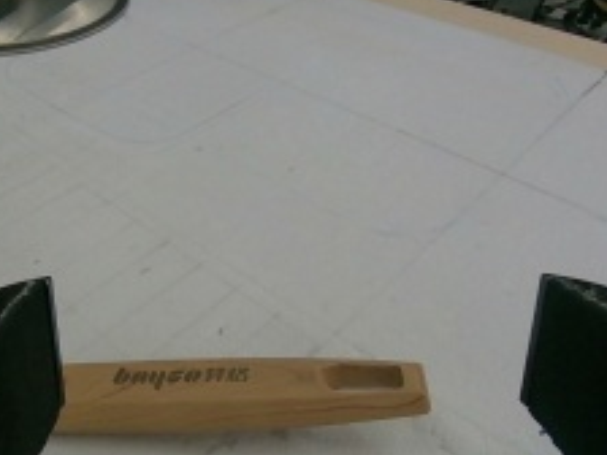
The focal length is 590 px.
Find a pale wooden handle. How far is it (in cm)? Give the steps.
Location: (220, 394)
Endpoints: (241, 362), (242, 429)
Apparent span = √((242 - 241)² + (429 - 362)²) = 67 px
True span ≈ 1.9 cm
Distance from the camera = focal length × true span / apparent span = 590 × 1.9 / 67 = 16.7 cm
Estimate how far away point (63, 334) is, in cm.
20.7
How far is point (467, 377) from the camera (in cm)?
18.9
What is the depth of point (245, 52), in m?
0.357
